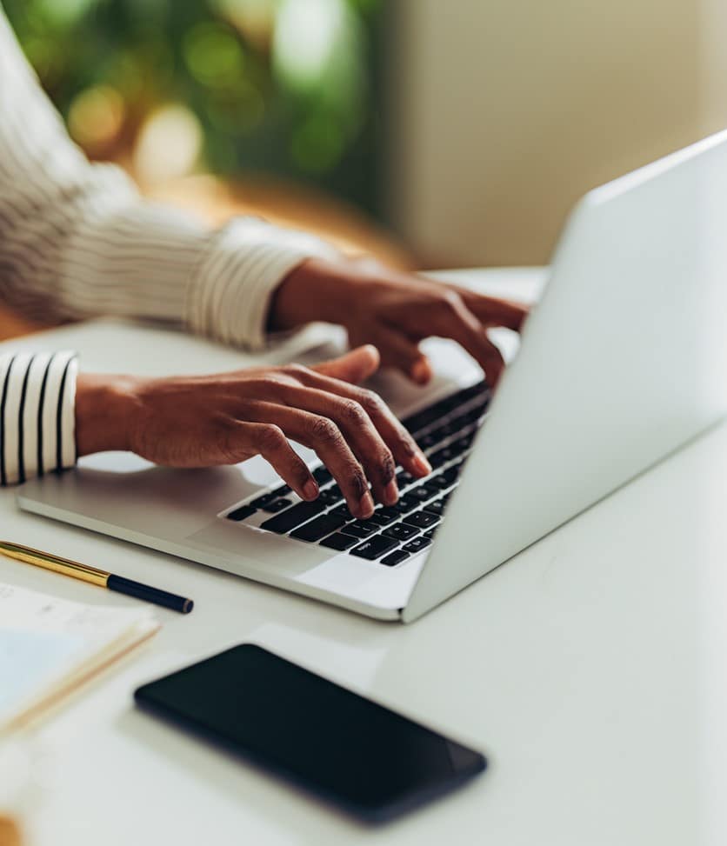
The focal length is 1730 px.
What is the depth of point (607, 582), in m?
0.90
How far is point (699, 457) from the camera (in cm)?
103.9
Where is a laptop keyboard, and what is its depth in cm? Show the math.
Location: (394, 520)
Opposite edges: (295, 538), (485, 413)
Apparent size = sqrt((485 - 295)**2 + (538 - 413)**2) = 227 px
Actual size ~ 12.6 cm
Distance = focal length * actual size / apparent size = 1730 * 12.6 / 227 = 96.0 cm
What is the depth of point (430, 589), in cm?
84.9
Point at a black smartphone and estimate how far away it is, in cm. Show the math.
Location: (312, 732)
Opposite edges: (150, 682), (458, 784)
Apparent size = sqrt((458 - 150)**2 + (784 - 682)**2) = 324 px
Actual size ~ 14.1 cm
Distance = focal length * actual size / apparent size = 1730 * 14.1 / 324 = 75.3 cm
